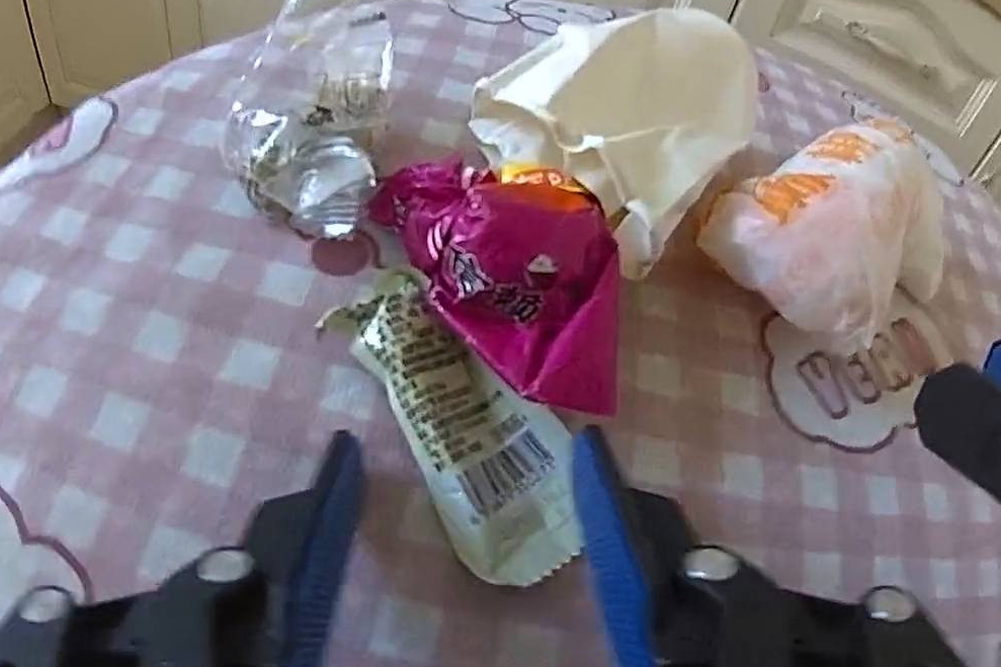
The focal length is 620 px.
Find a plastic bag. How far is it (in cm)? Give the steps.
Position in the image: (517, 250)
Edges: (451, 328), (606, 224)
Apparent span = sqrt((606 - 451)^2 + (328 - 224)^2) = 187 px
True span ≈ 4.1 cm
Depth = focal length * true span / apparent span = 620 * 4.1 / 187 = 13.6 cm
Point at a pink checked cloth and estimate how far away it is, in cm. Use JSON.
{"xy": [84, 383], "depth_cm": 12.7}
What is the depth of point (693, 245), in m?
0.186
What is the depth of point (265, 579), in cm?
7.4
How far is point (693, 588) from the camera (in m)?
0.072
